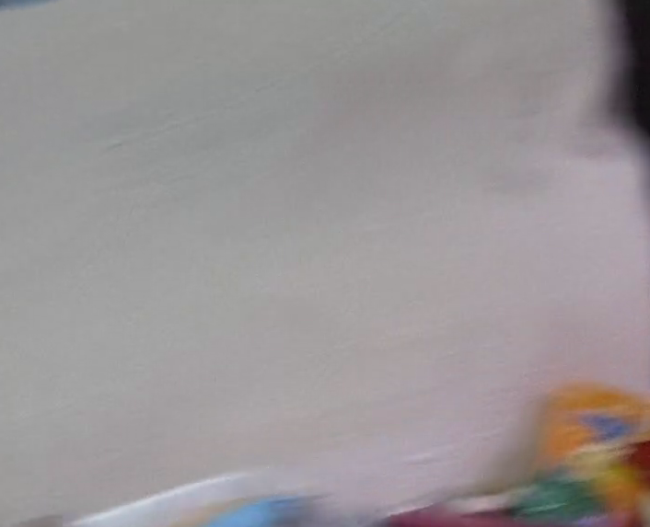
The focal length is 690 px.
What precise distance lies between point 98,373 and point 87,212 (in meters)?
0.120

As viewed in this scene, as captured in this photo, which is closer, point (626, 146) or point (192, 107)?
point (192, 107)

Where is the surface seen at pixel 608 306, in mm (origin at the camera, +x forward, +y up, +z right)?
(550, -27, 240)

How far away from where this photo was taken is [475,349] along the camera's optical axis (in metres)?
0.523

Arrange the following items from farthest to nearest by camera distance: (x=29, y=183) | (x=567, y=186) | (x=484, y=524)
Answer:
1. (x=567, y=186)
2. (x=29, y=183)
3. (x=484, y=524)

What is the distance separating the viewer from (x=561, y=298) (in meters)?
0.541

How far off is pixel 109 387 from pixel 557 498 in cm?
33.2

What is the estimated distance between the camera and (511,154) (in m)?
0.550

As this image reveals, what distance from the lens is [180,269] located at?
1.619 feet

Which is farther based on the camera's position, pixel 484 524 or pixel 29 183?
pixel 29 183

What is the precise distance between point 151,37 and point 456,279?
302 mm

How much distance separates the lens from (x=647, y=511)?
1.340ft

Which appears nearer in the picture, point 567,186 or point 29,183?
point 29,183

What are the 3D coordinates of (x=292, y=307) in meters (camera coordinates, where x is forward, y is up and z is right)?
(0.504, -0.032, -0.024)

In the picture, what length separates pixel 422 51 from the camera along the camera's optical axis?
54.0 centimetres

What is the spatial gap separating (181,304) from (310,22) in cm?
24.6

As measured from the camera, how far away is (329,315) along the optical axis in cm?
50.7

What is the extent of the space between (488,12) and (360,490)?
0.412 metres

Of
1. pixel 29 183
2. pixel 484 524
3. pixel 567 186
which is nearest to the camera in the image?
pixel 484 524

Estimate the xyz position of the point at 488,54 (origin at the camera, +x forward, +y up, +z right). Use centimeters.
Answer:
(55.1, 18.0, 13.7)

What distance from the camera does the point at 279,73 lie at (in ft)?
1.707

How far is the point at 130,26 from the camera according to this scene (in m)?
0.511

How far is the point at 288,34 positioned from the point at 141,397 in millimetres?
303
